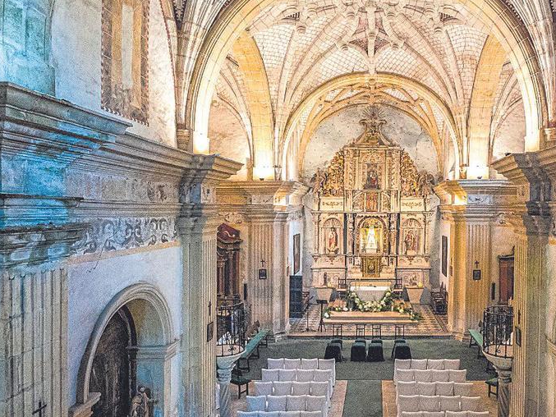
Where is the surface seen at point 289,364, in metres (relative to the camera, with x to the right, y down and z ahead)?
(0.31, 3.67, 12.69)

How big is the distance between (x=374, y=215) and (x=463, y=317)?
813cm

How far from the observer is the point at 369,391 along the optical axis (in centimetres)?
1292

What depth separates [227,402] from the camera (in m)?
12.1

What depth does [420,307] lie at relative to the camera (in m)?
22.5

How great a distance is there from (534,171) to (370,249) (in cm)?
1613

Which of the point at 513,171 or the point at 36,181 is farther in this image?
the point at 513,171

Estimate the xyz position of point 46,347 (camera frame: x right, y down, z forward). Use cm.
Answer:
(-194, 119, 496)

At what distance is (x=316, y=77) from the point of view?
16517mm

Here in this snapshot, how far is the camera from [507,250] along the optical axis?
16.2 metres

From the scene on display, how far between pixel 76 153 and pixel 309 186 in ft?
61.2

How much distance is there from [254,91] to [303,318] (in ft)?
30.6

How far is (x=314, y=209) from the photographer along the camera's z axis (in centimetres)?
2429

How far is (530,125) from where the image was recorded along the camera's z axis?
826cm

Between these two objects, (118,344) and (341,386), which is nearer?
(118,344)

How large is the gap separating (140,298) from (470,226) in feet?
37.4

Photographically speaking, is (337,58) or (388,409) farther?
(337,58)

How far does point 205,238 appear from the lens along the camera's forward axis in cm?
930

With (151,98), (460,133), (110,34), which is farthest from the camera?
(460,133)

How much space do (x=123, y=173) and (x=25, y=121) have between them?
2.67 m

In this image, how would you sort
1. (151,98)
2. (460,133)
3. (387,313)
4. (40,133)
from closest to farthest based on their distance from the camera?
(40,133) → (151,98) → (460,133) → (387,313)

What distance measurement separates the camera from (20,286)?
15.2 ft

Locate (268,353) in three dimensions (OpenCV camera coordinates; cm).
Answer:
(-24, 436, 1642)
